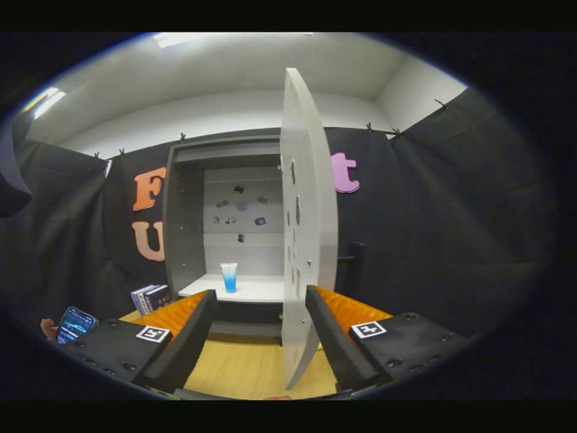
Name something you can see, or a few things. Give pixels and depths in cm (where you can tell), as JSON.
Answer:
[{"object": "phone", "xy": [74, 325]}, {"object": "grey cabinet", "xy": [186, 210], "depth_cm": 66.5}, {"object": "dark handle", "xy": [352, 258]}]

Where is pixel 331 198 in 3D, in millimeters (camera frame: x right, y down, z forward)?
(34, -16, 150)

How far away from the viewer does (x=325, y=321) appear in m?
0.102

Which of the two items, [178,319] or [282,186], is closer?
[178,319]

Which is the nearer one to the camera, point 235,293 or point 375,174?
point 235,293

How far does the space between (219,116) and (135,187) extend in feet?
4.422

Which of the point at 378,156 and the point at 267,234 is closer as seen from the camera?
the point at 267,234

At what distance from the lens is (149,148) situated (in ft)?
3.500

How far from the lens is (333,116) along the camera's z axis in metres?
2.096

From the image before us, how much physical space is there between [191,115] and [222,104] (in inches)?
14.95

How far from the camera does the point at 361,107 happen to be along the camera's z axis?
86.79 inches

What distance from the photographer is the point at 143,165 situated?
102.5cm

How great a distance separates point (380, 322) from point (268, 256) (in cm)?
76.8

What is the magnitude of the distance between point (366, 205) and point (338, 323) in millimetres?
1069

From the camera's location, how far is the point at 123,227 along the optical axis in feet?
3.106

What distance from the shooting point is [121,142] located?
151.9 centimetres

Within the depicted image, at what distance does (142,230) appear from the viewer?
0.954 meters

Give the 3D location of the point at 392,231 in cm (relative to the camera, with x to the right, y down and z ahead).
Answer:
(61.5, 9.5, 104.4)
